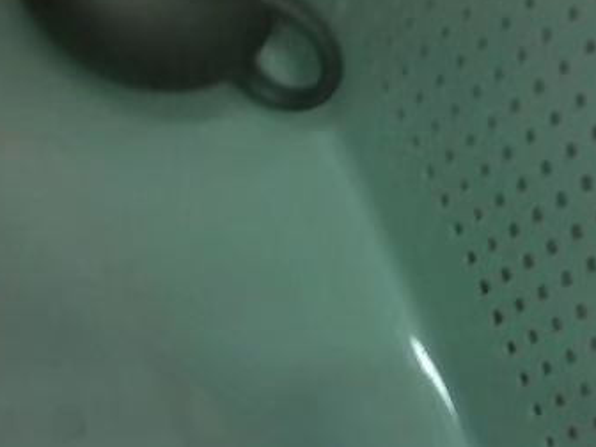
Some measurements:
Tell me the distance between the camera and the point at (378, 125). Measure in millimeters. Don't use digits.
Three hundred thirty-eight millimetres
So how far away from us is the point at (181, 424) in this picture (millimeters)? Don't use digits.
Two hundred eighty-eight millimetres
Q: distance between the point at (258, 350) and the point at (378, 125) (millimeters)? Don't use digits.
Eighty-two millimetres
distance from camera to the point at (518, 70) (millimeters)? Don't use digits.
Two hundred eighty-nine millimetres
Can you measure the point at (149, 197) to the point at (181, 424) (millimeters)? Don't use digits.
Sixty-nine millimetres
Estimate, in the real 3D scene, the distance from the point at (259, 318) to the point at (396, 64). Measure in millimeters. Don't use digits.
Eighty-seven millimetres
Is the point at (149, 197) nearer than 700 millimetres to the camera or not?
Yes
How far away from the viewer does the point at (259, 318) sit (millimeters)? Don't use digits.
Three hundred thirteen millimetres
